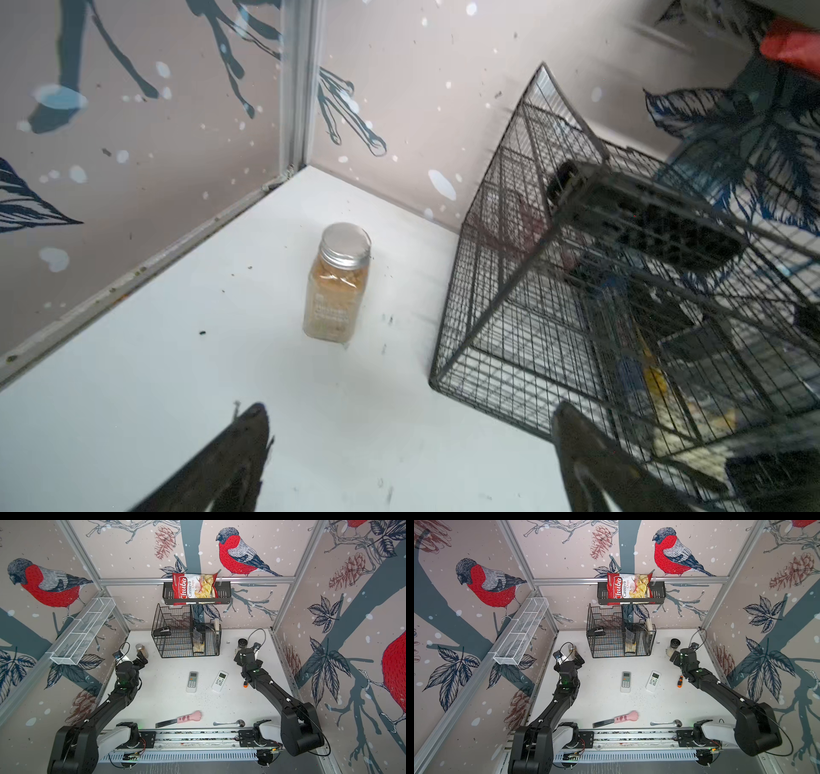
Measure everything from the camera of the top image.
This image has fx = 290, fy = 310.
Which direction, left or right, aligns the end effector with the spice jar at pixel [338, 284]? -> left
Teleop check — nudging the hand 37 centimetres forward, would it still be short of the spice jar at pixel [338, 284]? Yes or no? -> no
